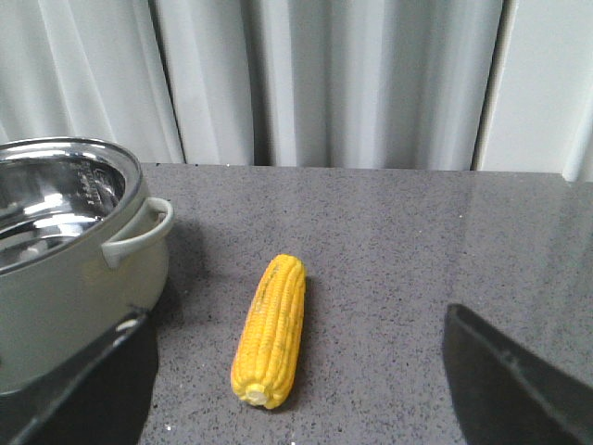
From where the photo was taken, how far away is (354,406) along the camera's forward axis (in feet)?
1.198

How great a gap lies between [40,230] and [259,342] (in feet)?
0.993

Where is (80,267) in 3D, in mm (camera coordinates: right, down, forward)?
(-165, 41, 343)

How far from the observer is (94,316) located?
1.204 ft

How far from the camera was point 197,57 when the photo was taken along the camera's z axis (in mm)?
650

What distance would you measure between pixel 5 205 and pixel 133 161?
0.534 ft

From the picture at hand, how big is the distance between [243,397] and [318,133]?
0.464 metres

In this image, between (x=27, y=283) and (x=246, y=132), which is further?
(x=246, y=132)

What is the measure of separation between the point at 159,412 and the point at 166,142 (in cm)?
46.8

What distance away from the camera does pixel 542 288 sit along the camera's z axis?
1.534 feet

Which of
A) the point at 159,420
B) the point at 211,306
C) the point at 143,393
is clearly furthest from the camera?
the point at 211,306

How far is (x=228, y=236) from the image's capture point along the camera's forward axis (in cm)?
56.7

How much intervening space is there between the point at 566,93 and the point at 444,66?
0.159m

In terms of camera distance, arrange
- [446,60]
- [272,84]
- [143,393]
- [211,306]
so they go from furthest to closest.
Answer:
[272,84], [446,60], [211,306], [143,393]

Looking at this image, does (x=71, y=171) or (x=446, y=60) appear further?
(x=446, y=60)

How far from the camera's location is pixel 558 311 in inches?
17.38

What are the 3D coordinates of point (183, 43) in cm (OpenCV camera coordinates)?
(-16.5, -24.1, 64.8)

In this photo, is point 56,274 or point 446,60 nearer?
point 56,274

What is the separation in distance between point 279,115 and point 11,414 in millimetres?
649

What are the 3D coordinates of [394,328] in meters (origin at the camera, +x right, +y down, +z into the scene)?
(0.089, 0.110, 0.432)

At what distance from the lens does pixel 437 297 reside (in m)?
0.463

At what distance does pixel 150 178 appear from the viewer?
2.288 ft

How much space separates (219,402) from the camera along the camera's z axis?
14.69 inches
